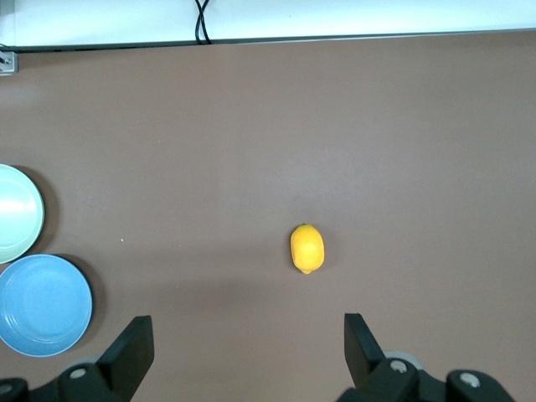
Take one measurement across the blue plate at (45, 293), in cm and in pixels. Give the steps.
Real size ~ 19.6 cm
Opposite edges: (46, 255), (46, 356)
Apparent size = 356 - 255 = 101 px
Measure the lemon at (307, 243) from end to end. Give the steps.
Real size ~ 8.8 cm
Opposite edges: (307, 224), (307, 273)
Apparent size = 273 - 224 = 49 px
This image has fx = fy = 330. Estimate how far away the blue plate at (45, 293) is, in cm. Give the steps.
Depth = focal length * real size / apparent size = 330 * 19.6 / 101 = 64.0 cm
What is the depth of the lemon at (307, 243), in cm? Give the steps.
Depth = focal length * real size / apparent size = 330 * 8.8 / 49 = 59.3 cm
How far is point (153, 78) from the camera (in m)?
0.65
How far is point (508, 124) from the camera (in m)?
0.64
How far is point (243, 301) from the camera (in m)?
0.64
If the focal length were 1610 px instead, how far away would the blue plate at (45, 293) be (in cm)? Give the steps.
Depth = focal length * real size / apparent size = 1610 * 19.6 / 101 = 312.4 cm
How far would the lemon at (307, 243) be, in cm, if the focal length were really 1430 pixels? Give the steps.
Depth = focal length * real size / apparent size = 1430 * 8.8 / 49 = 256.8 cm
